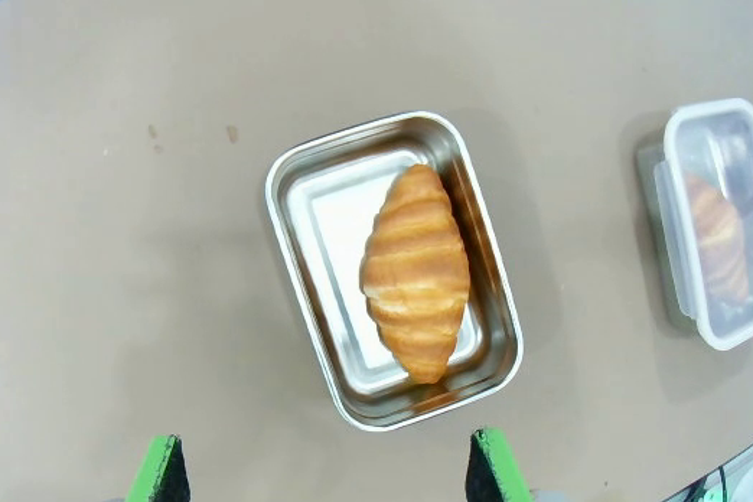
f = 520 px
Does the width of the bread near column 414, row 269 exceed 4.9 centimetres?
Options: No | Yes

Yes

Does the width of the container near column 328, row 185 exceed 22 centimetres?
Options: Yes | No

No

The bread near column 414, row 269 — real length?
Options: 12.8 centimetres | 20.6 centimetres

12.8 centimetres

